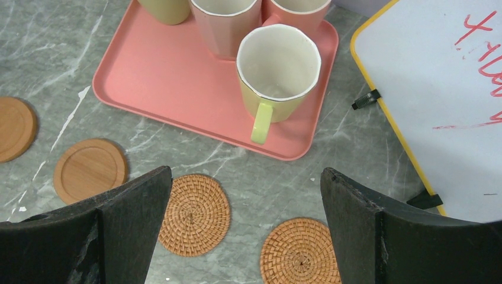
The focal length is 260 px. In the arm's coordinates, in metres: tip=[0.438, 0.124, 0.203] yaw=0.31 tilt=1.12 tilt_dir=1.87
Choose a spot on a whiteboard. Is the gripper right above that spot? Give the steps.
Whiteboard: at (422, 44)
Spot straight below the gripper: (247, 191)
Offset right in the image ≈ 0.199 m
Offset up in the image ≈ 0.159 m
Image right, in the arm's axes = (cos(yaw), sin(yaw)) = (cos(0.31), sin(0.31)) = (0.952, 0.305)
Image up, in the arm's axes = (-sin(yaw), cos(yaw)) = (-0.305, 0.952)
Move = offset right × image right + offset up × image up = 0.199 × (0.952, 0.305) + 0.159 × (-0.305, 0.952) = (0.141, 0.212) m
Goal = tip + move = (0.438, 0.124) + (0.141, 0.212) = (0.579, 0.336) m
Length of the move = √(0.141² + 0.212²) = 0.255 m
Lined up (within 0.02 m)? 0.255 ≥ 0.02, so no
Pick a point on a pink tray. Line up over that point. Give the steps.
Pink tray: at (163, 80)
Spot straight below the gripper: (247, 191)
Offset right in the image ≈ -0.120 m
Offset up in the image ≈ 0.152 m
Image right, in the arm's axes = (cos(yaw), sin(yaw)) = (cos(0.31), sin(0.31)) = (0.952, 0.305)
Image up, in the arm's axes = (-sin(yaw), cos(yaw)) = (-0.305, 0.952)
Move = offset right × image right + offset up × image up = -0.120 × (0.952, 0.305) + 0.152 × (-0.305, 0.952) = (-0.161, 0.108) m
Goal = tip + move = (0.438, 0.124) + (-0.161, 0.108) = (0.277, 0.232) m
Length of the move = √((-0.161)² + 0.108²) = 0.194 m
Lined up to begin with (within 0.02 m)? 0.194 ≥ 0.02, so no
